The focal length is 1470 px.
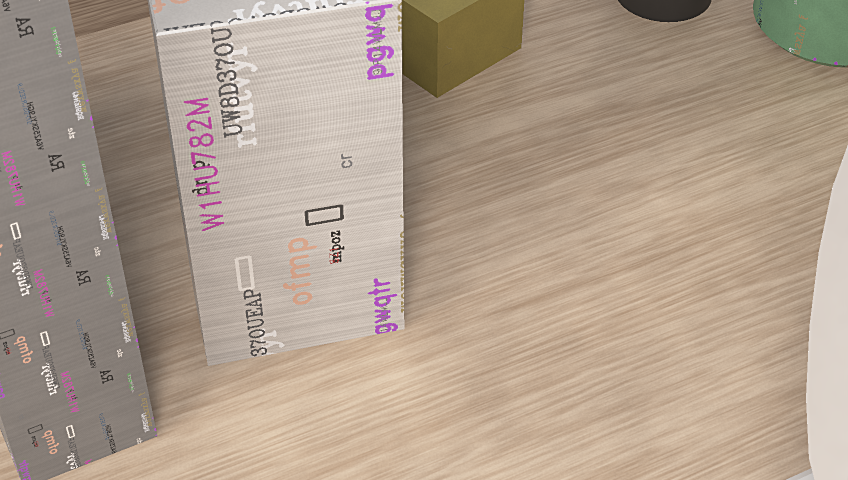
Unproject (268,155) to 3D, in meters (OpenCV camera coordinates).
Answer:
(-0.059, -0.032, 0.560)

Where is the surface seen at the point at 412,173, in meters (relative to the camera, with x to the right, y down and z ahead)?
(-0.006, -0.033, 0.723)

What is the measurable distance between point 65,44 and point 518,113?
334 mm

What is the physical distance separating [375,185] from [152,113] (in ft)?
0.69

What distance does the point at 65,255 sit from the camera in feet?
1.71

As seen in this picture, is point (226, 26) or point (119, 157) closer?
point (226, 26)

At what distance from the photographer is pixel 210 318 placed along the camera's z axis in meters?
0.61

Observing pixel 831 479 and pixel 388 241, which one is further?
pixel 388 241

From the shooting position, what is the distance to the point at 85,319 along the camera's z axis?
545 millimetres

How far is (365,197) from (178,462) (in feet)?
0.43

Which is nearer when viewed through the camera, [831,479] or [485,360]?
[831,479]

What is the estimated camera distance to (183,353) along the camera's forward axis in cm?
64.1

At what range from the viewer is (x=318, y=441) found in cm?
60.8

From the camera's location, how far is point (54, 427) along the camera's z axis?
57.5 centimetres

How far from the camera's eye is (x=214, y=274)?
597 mm

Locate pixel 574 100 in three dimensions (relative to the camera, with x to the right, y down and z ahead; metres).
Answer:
(0.078, -0.072, 0.763)

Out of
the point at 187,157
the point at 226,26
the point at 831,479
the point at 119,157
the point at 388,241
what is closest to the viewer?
the point at 831,479

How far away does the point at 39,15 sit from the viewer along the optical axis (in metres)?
0.45

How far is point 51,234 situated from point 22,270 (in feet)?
0.06

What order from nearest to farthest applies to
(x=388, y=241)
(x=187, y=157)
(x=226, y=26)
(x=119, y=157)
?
(x=226, y=26) → (x=187, y=157) → (x=388, y=241) → (x=119, y=157)

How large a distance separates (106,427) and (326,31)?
187 mm

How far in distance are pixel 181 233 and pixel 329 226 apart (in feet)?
0.41

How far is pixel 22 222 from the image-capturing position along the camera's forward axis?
0.50m
